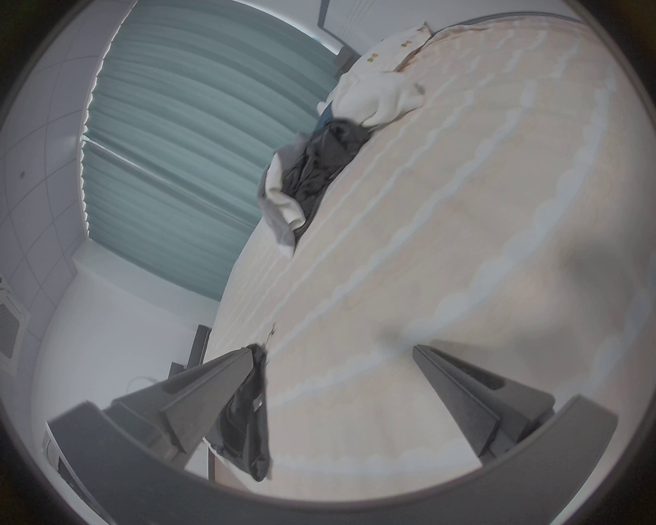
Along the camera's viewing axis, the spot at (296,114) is 112.7 cm out.
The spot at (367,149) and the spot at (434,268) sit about 27.5 cm from each other.
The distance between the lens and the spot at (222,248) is 191.6 cm.
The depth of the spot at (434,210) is 13.0 cm.
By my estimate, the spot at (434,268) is 11.4 cm from the camera.
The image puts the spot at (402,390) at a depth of 9.3 cm.
